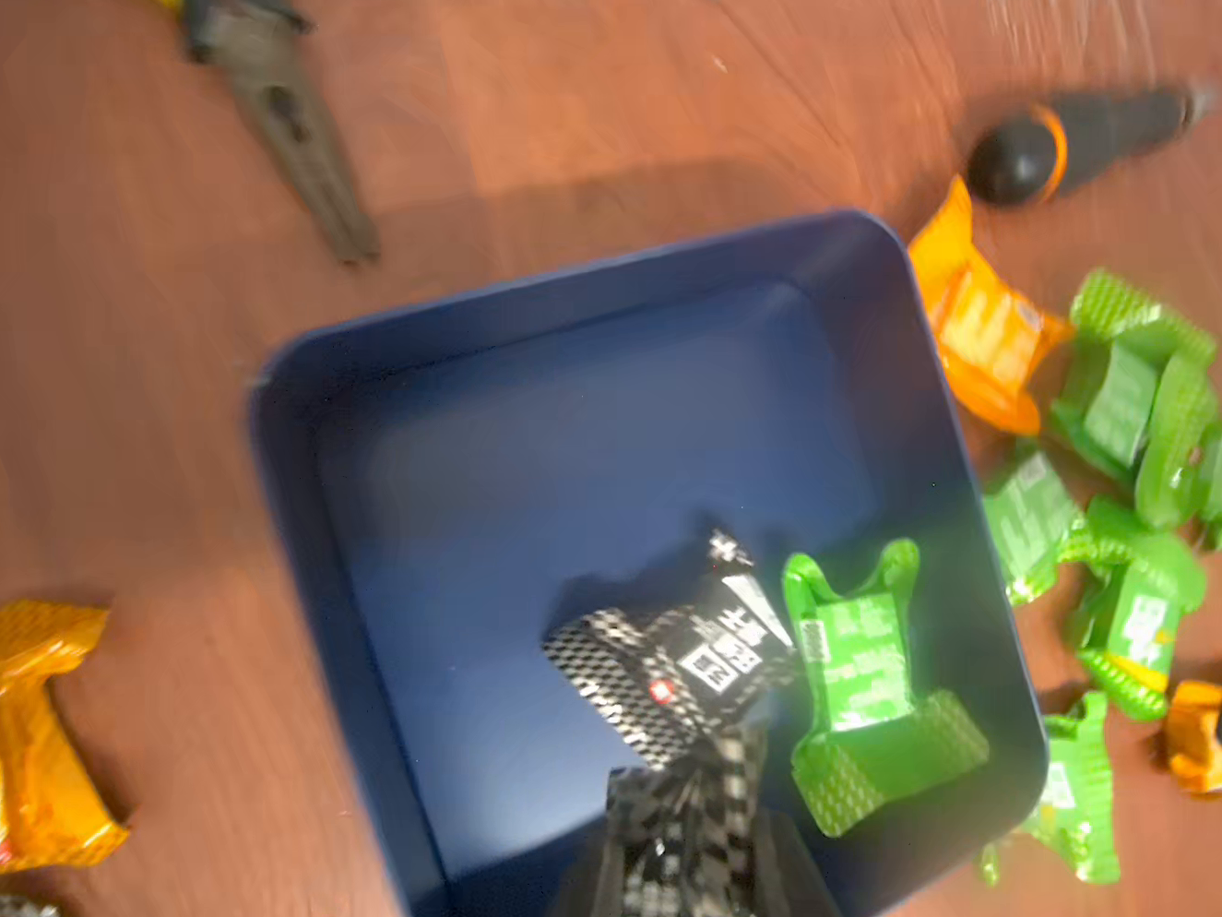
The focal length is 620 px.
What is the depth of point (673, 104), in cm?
23.8
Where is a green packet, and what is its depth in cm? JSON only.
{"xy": [1034, 515], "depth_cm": 25.1}
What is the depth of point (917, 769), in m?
0.213
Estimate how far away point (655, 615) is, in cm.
20.7
